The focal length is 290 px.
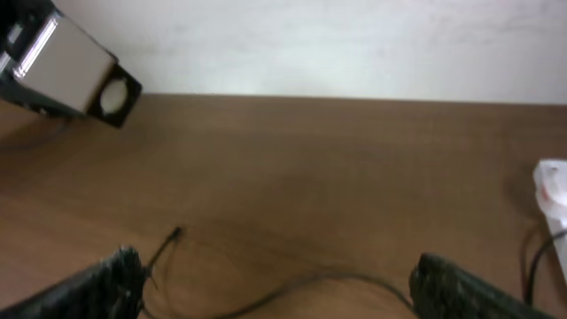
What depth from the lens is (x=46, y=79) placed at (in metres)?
0.302

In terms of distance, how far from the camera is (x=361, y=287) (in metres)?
0.318

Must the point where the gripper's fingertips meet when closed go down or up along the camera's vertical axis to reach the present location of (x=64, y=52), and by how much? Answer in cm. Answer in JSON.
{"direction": "up", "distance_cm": 15.0}

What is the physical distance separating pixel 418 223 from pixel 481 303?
0.337m

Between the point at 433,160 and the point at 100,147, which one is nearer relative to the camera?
the point at 433,160

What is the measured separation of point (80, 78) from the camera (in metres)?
0.321

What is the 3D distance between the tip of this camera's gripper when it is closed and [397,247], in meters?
0.300

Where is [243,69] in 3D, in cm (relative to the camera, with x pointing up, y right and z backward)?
(21.5, -9.1, -69.6)

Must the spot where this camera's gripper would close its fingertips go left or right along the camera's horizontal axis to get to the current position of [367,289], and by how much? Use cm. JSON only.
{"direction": "right", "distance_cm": 9.6}

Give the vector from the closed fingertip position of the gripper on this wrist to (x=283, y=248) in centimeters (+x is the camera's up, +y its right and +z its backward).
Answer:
(-8.3, 0.4, -28.0)

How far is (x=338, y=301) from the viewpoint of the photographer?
0.311 m

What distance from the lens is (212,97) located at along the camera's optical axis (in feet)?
2.538

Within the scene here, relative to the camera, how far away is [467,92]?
0.545 metres

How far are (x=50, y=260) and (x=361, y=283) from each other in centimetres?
44.5

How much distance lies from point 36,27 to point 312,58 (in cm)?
45.8

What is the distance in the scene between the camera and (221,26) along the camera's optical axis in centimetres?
64.4

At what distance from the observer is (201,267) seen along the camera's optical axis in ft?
1.221

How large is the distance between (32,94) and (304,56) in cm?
47.2

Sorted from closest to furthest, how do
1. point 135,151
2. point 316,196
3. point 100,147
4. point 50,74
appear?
point 50,74 → point 316,196 → point 135,151 → point 100,147

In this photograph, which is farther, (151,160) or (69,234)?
(151,160)

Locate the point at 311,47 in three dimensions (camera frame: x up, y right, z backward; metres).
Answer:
(0.232, 0.064, -0.601)

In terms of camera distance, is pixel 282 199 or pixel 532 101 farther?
pixel 532 101

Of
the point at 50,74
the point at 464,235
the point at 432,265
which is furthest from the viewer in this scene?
the point at 464,235

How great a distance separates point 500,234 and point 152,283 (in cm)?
43.2

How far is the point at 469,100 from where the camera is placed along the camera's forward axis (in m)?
0.552

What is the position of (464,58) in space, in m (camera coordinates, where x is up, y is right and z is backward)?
(0.179, 0.330, -0.512)

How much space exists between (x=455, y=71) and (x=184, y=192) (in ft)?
1.765
